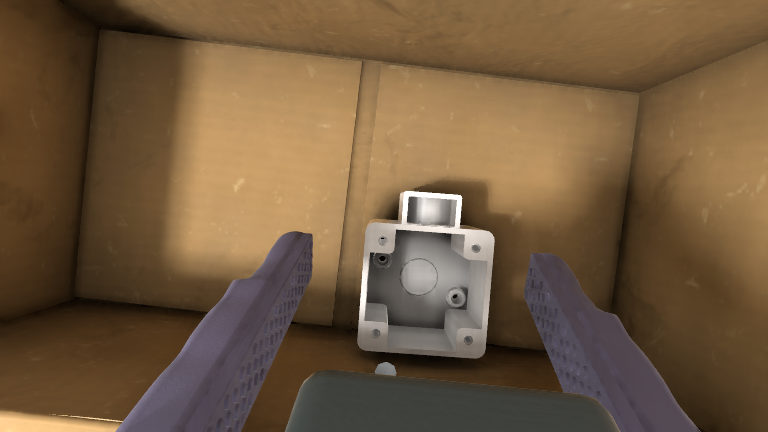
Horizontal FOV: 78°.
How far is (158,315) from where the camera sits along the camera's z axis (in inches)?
8.93

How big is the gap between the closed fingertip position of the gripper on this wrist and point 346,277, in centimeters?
7.9

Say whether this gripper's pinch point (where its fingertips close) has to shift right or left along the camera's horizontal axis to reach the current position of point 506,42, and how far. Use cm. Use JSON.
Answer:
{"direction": "right", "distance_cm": 3.7}

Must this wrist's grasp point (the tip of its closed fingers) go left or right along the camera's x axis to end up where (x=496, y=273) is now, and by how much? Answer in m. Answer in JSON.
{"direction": "right", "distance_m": 0.044}

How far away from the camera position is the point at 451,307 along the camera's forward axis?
235 millimetres

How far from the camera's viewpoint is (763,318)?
148 millimetres

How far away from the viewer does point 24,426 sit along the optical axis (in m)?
0.125

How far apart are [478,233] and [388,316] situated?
6.7 centimetres

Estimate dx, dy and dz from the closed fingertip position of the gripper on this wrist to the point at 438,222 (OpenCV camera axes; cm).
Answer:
(1.1, -1.4, 3.9)

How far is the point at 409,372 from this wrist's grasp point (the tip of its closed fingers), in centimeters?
5.2

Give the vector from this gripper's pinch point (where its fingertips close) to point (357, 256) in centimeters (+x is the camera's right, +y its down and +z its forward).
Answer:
(-2.6, 0.3, 7.1)

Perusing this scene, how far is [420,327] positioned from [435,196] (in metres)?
0.073

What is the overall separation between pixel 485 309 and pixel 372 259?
2.43 inches

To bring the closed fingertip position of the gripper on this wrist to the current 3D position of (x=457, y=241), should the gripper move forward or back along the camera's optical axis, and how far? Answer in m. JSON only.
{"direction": "forward", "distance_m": 0.048}

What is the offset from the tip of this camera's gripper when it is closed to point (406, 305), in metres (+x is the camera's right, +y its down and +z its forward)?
(-0.001, 0.027, 0.067)

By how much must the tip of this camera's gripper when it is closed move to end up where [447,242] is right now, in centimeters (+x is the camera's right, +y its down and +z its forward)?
(1.9, -0.4, 6.6)

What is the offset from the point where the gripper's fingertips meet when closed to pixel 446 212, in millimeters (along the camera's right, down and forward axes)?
(15, -18, 41)

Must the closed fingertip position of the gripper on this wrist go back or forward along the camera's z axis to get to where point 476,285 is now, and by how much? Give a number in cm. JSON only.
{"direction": "forward", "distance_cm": 4.9}

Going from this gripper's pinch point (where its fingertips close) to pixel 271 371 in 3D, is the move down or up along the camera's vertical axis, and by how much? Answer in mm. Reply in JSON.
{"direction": "down", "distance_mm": 40}

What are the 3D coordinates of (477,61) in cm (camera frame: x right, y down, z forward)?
(4.3, -7.1, 21.8)
